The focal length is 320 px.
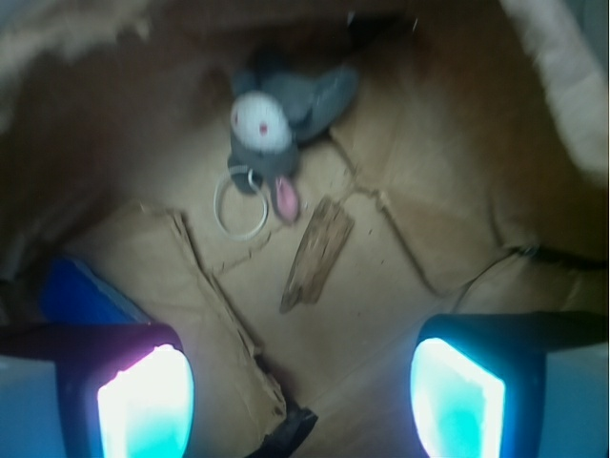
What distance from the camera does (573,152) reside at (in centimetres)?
8.8

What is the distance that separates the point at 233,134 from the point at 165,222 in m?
0.06

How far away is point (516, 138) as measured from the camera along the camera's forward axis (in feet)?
0.49

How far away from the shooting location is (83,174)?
161 millimetres

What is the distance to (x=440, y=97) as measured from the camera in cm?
17.4

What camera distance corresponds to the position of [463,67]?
0.478 ft

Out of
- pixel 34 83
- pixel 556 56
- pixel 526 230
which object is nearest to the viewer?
pixel 556 56

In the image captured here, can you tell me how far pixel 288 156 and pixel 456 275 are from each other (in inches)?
4.79

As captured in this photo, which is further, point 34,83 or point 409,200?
point 409,200

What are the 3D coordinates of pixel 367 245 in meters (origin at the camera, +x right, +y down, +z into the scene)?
(0.046, 0.007, 0.185)

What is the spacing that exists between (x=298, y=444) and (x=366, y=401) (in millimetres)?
47

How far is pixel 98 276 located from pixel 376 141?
0.18 metres

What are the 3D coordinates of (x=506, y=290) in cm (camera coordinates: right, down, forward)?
(12.8, 3.3, 17.9)

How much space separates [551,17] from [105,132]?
18.2 cm

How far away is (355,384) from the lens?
181 mm

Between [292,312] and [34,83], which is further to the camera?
[292,312]

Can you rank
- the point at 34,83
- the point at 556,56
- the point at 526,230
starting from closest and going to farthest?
1. the point at 556,56
2. the point at 34,83
3. the point at 526,230

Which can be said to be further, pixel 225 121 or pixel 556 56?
pixel 225 121

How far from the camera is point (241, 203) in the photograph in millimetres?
182

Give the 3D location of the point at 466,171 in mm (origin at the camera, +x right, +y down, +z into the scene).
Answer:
(107, -38, 185)

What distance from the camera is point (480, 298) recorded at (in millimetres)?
183

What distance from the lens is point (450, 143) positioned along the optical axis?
185 mm

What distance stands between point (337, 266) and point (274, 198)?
0.177ft
